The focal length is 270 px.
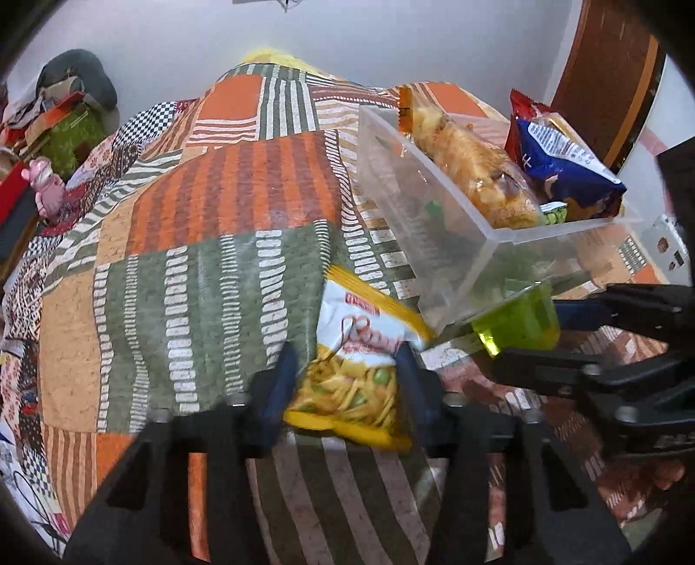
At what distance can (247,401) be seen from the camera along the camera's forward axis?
0.078 m

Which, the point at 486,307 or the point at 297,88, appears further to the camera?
the point at 297,88

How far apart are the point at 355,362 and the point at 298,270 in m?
0.066

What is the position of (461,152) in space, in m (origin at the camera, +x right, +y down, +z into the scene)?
(0.059, -0.067, 0.119)

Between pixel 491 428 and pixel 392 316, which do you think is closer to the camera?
pixel 491 428

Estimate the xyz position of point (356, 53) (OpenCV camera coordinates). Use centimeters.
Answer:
(4.2, -121.9, 104.5)

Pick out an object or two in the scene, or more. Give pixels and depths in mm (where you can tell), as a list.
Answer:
- pink toy [44,186]
- brown door [608,73]
- cup [516,321]: 111 mm
- patchwork bedspread [208,243]: 155 mm

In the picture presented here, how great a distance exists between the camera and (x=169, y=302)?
13.8cm

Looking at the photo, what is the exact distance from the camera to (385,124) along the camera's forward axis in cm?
14.8

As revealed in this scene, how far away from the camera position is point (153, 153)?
1.037 feet

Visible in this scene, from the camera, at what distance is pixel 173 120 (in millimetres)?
568

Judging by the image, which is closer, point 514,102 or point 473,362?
point 473,362

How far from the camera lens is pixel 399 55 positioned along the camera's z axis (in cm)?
108.4

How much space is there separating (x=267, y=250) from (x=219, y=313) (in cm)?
4.9

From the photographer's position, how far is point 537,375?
0.269 ft

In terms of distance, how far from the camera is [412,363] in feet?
0.334

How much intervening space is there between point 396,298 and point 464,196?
79 mm

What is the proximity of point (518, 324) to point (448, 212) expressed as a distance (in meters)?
0.064
